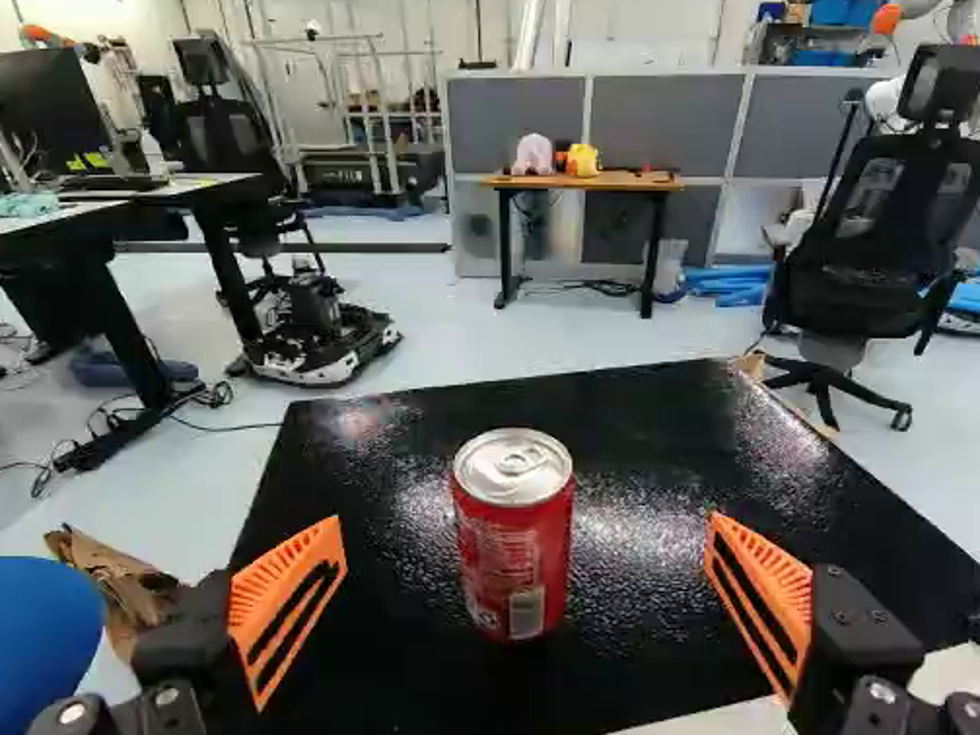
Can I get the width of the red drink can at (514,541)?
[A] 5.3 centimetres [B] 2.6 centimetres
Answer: [A] 5.3 centimetres
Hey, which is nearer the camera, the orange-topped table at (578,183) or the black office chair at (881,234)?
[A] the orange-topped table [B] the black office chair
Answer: [B] the black office chair
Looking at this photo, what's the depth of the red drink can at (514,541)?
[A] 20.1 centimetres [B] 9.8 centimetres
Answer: [A] 20.1 centimetres
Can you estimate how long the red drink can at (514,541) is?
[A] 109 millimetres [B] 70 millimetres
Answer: [A] 109 millimetres
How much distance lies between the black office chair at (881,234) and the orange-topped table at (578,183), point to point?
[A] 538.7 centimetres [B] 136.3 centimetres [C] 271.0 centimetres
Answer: [B] 136.3 centimetres
